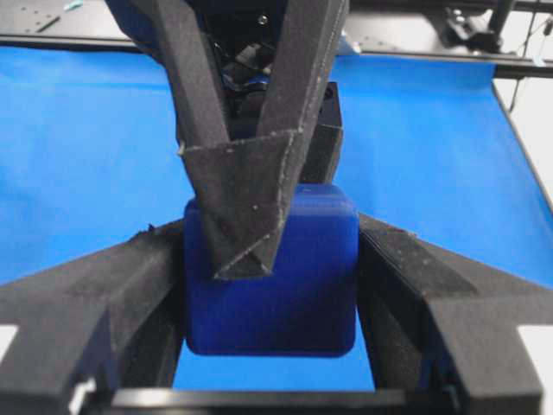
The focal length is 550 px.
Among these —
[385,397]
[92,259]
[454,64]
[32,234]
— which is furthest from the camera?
[454,64]

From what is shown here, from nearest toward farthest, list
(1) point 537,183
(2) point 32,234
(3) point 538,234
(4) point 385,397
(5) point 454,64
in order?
1. (4) point 385,397
2. (2) point 32,234
3. (3) point 538,234
4. (1) point 537,183
5. (5) point 454,64

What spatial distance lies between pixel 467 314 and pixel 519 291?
0.012 metres

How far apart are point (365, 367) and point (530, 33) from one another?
1.827 feet

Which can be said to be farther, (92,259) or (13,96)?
(13,96)

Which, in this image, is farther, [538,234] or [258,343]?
[538,234]

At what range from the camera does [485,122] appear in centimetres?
61.6

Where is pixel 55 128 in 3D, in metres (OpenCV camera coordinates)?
(-0.214, -0.077, 0.557)

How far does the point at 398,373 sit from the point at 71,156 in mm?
470

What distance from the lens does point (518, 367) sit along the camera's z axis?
0.285ft

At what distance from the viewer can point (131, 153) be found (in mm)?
541

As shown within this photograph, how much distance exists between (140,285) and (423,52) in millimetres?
647

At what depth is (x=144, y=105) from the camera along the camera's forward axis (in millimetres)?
591

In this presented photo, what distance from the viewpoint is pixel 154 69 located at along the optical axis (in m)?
0.628

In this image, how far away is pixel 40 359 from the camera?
0.091 m

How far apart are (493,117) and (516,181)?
10.4 centimetres

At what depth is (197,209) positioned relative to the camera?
0.129 metres

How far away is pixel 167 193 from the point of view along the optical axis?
0.509 meters

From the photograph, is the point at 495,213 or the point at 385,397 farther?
the point at 495,213

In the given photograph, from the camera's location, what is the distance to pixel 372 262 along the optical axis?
0.442 feet

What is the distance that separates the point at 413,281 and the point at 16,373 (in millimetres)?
71

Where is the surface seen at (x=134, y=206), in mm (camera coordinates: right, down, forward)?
(-119, 2, 496)

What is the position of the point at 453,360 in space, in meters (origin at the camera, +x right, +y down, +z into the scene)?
(0.030, 0.025, 0.087)
